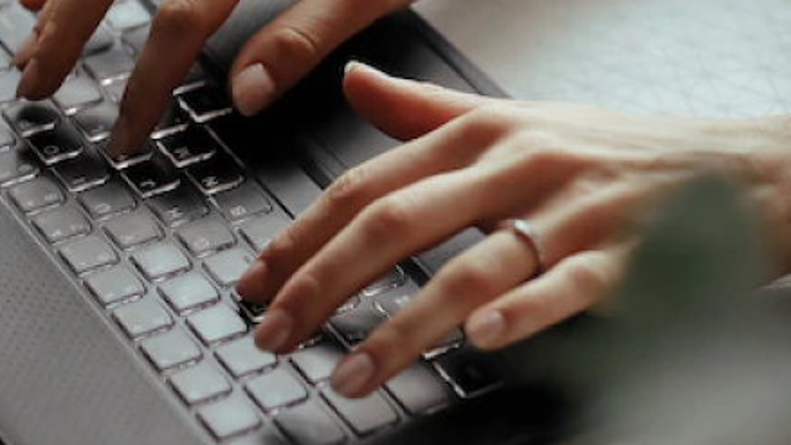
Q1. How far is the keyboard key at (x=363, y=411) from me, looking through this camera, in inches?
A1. Close to 27.2 inches.

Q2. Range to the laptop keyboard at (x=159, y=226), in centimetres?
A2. The camera is 76.5 centimetres from the laptop keyboard at (x=159, y=226).

